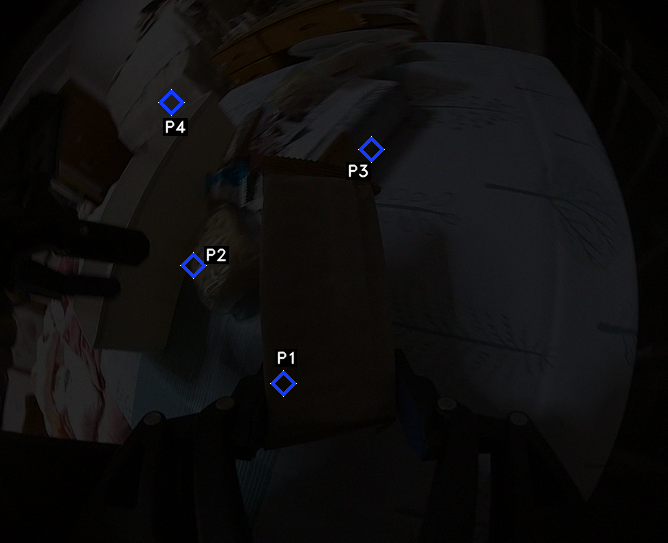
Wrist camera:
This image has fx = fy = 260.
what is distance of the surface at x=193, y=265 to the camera Approx. 20.1 centimeters.
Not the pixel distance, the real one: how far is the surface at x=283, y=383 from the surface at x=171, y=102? Approx. 183.5 centimeters.
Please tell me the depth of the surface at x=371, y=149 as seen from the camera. Approx. 19.5 centimeters.
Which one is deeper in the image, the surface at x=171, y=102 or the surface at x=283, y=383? The surface at x=171, y=102.
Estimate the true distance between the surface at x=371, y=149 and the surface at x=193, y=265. Approx. 18.5 centimeters.
